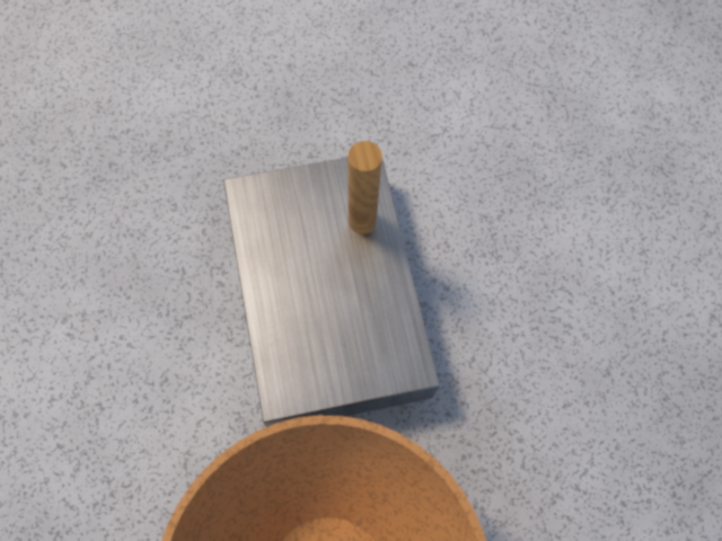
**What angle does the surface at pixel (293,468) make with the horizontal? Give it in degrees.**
58°.

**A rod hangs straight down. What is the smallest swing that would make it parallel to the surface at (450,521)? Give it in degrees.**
25°.

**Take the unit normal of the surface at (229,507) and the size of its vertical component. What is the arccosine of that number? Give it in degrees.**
60°.

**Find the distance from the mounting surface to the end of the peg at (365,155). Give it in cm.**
6 centimetres.

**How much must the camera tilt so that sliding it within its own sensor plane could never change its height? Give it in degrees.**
20°.

